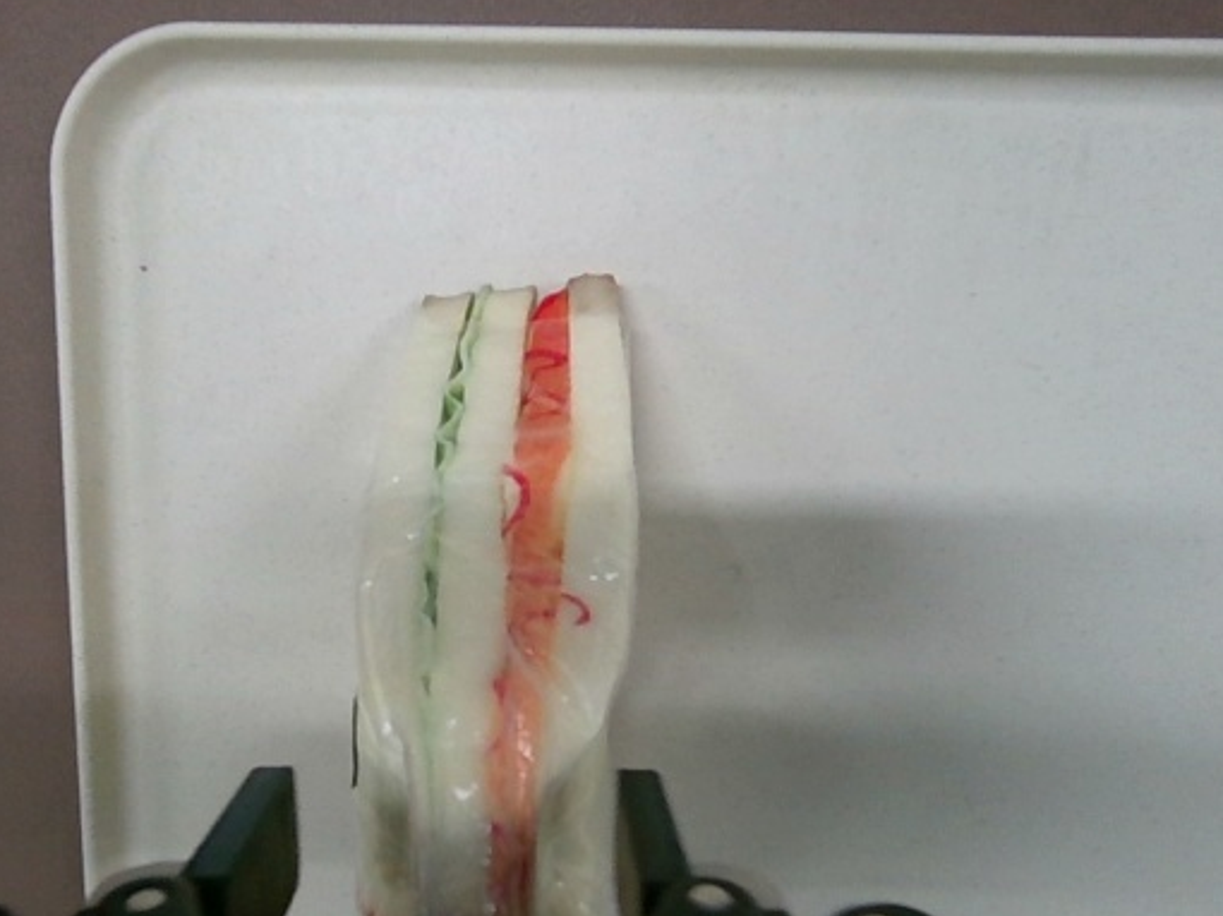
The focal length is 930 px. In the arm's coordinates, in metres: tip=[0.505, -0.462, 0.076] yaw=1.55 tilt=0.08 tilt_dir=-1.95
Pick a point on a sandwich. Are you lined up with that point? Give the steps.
Sandwich: pixel (492, 641)
Where the gripper would land: (460, 808)
Error right in the image ≈ 0.007 m
Error up in the image ≈ 0.031 m
Image right, in the arm's axes = (cos(yaw), sin(yaw)) = (cos(1.55), sin(1.55)) = (0.021, 1.000)
Image up, in the arm's axes = (-sin(yaw), cos(yaw)) = (-1.000, 0.021)
Move = error right × image right + error up × image up = 0.007 × (0.021, 1.000) + 0.031 × (-1.000, 0.021) = (-0.031, 0.008) m
Goal = tip + move = (0.505, -0.462) + (-0.031, 0.008) = (0.474, -0.454) m
Length of the move = √((-0.031)² + 0.008²) = 0.032 m
Lined up (within 0.02 m)? 0.032 ≥ 0.02, so no
